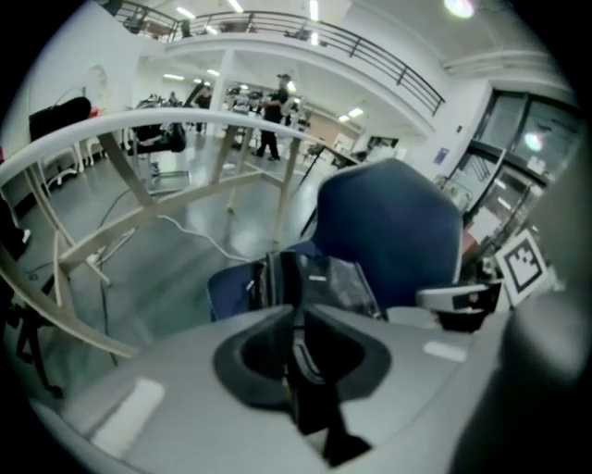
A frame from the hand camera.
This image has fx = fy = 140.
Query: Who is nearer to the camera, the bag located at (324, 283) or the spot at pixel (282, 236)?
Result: The closer one is the bag located at (324, 283).
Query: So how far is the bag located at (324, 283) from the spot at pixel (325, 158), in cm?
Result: Around 466.5 centimeters, point to point.
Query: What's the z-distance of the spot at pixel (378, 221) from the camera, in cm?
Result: About 34.8 centimeters from the camera.
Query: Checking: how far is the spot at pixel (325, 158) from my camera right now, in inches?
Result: 159.2 inches or so.
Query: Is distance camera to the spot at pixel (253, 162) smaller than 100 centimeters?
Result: no
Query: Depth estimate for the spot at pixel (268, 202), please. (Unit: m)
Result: About 1.452 meters from the camera.
